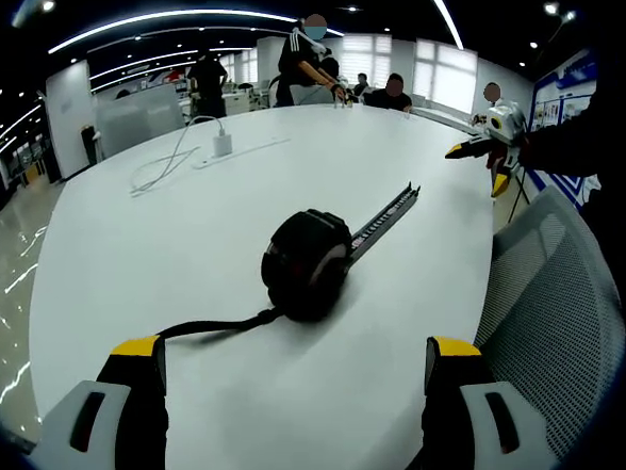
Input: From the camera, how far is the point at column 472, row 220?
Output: around 35.6 centimetres
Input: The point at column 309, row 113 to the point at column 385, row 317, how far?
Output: around 112.8 centimetres
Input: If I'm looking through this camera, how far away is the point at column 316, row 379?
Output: around 15.3 centimetres
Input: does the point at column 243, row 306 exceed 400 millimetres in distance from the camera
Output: no
